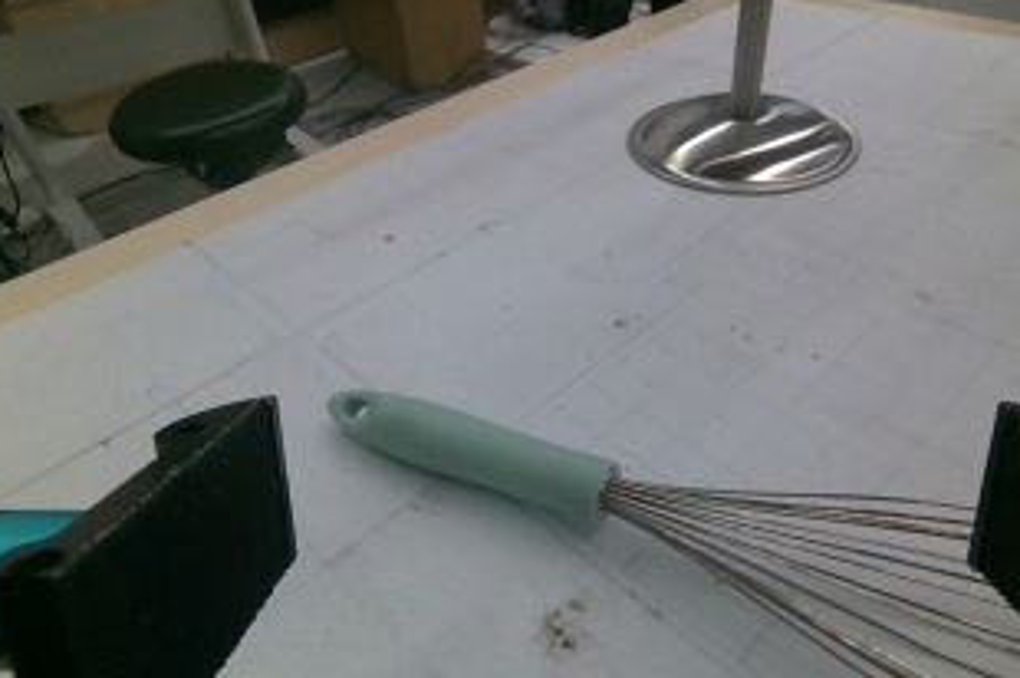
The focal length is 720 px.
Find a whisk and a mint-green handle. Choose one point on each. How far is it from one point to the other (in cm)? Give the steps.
Whisk: pixel (847, 561), depth ≈ 24.0 cm
Mint-green handle: pixel (416, 429), depth ≈ 27.1 cm
Offset in the image plane ≈ 15.7 cm
Depth offset = 27.1 − 24.0 = 3.1 cm
Distance = √(offset in the image plane² + depth offset²) = √(15.7² + 3.1²) = 16.0 cm
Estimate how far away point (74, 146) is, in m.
1.965
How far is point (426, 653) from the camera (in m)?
0.226
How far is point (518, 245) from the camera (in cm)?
39.9
